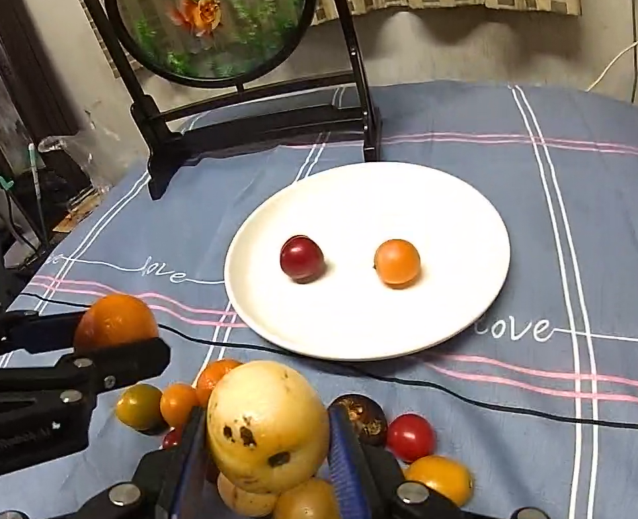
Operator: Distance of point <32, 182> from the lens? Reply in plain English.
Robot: The z-distance from the camera to point <32, 182> is 147.3 cm.
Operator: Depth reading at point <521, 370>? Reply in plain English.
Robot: The camera depth at point <521, 370> is 25.9 cm.
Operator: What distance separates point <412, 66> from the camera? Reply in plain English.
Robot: The range from the camera to point <412, 66> is 106.5 cm.
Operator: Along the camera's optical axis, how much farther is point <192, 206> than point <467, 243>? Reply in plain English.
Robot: Compared with point <467, 243>, point <192, 206> is farther from the lens by 18.3 cm.
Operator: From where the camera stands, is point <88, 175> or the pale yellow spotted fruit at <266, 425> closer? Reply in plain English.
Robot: Checking point <88, 175> against the pale yellow spotted fruit at <266, 425>, the one with less depth is the pale yellow spotted fruit at <266, 425>.
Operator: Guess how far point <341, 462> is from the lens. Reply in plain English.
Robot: The camera is separated from point <341, 462> by 8.9 cm.
